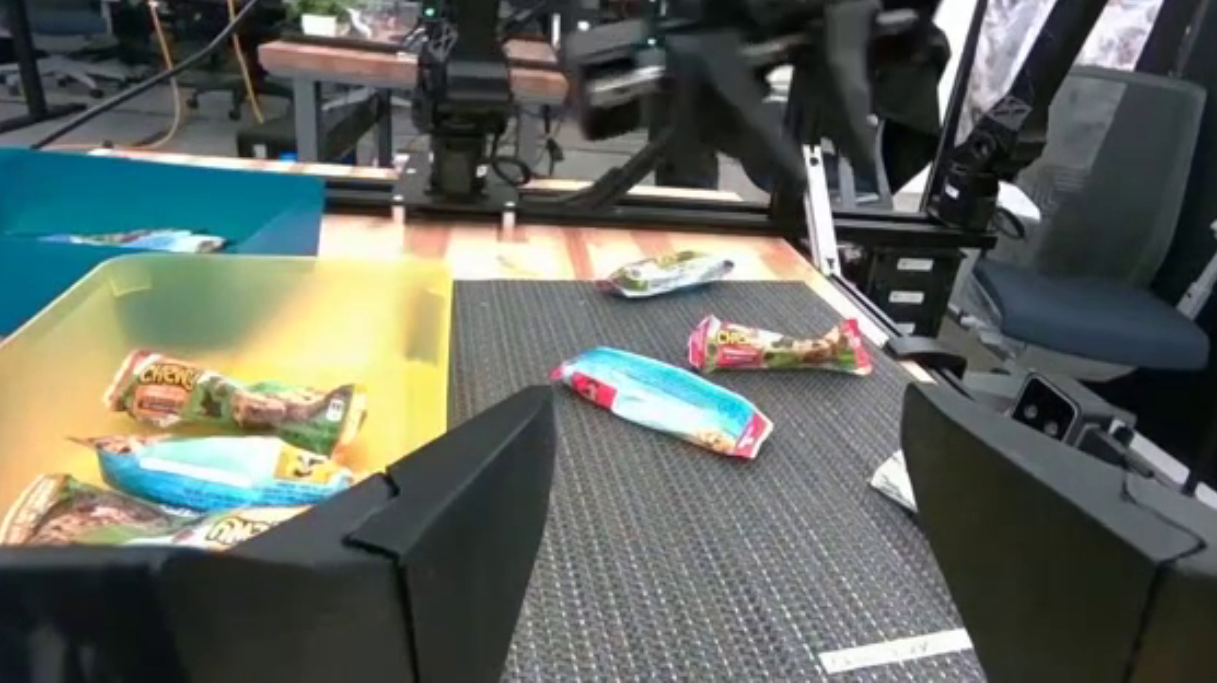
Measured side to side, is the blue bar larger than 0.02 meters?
yes
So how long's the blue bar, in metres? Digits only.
0.135
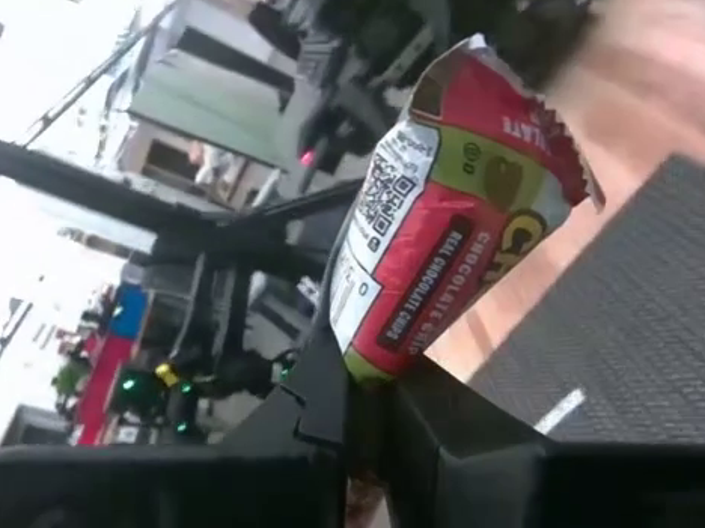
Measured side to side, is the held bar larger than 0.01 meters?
yes
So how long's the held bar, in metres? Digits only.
0.047
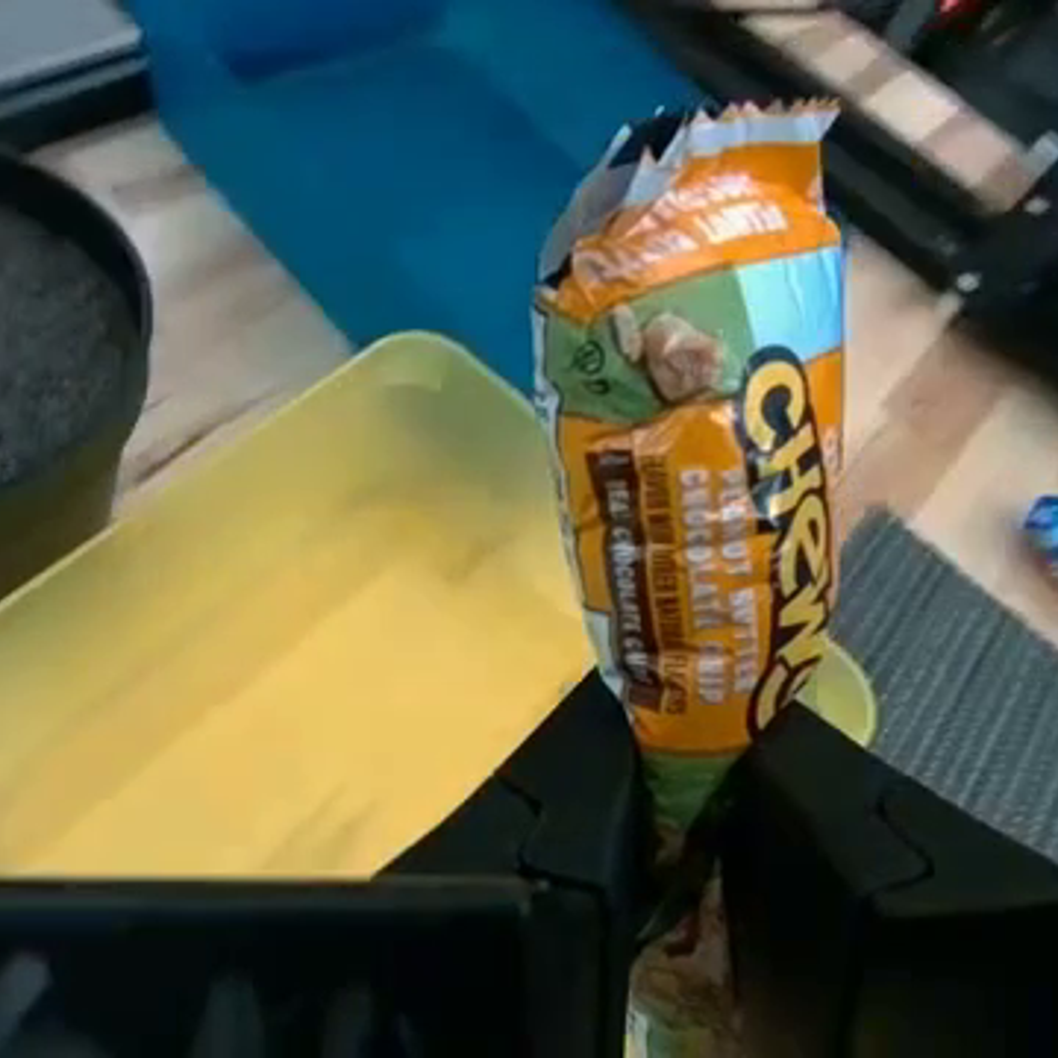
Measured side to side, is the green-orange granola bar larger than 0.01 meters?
yes
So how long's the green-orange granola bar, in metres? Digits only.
0.062
